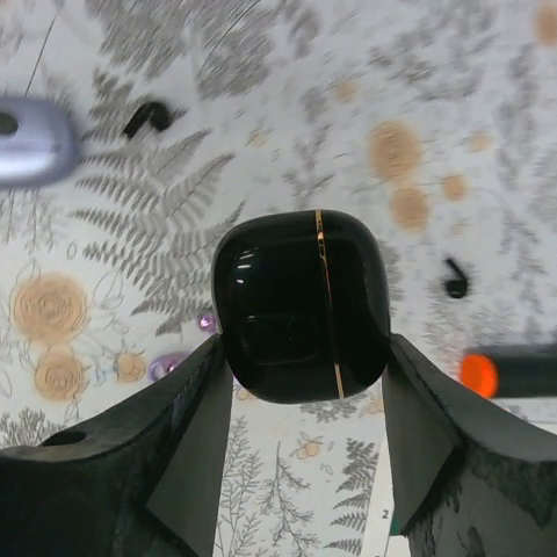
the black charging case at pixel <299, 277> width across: 4.3 cm
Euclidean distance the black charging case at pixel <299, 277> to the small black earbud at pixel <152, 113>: 21.3 cm
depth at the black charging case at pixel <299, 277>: 12.0 cm
